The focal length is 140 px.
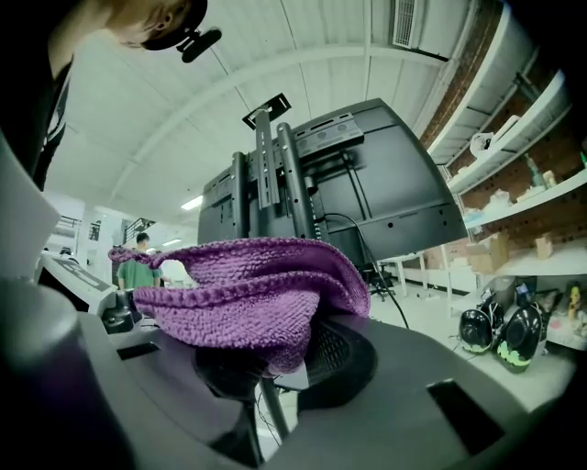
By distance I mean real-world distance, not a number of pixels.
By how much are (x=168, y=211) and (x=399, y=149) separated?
14.328ft

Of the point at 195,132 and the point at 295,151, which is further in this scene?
the point at 195,132

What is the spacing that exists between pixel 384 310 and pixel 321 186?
225.2cm

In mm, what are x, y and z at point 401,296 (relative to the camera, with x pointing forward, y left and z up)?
(1956, -1926, -1060)

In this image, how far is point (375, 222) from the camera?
1.067 feet

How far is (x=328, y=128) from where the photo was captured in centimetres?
37.1

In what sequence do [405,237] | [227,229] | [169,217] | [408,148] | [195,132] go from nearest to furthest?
[405,237]
[408,148]
[227,229]
[195,132]
[169,217]

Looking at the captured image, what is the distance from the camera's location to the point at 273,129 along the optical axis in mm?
1679

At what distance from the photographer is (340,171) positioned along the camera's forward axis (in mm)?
420

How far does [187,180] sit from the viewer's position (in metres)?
2.164

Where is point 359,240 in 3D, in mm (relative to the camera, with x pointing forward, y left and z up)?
(333, -174, -9)

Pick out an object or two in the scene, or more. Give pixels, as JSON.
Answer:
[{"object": "bunched purple cloth", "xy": [249, 289]}]

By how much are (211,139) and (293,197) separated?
211.8cm

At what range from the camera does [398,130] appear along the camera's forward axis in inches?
13.63

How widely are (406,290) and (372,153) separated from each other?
2.900 metres

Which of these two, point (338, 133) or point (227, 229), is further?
point (227, 229)

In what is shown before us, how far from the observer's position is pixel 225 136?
1591mm

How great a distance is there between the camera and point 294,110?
142.2 cm
